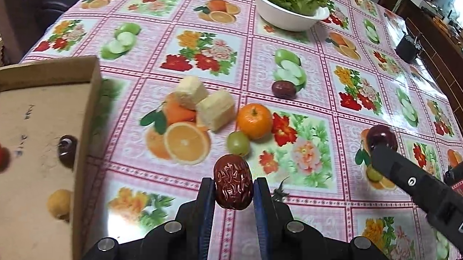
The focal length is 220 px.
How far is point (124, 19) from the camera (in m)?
0.307
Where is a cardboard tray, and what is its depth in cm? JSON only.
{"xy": [66, 86], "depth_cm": 21.7}
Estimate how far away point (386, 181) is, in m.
0.227
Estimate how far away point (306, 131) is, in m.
0.249
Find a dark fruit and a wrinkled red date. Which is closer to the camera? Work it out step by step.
Dark fruit: pixel (380, 133), depth ≈ 14.0 cm
Wrinkled red date: pixel (233, 177), depth ≈ 11.8 cm
Depths: 11.8 < 14.0
Closer: wrinkled red date
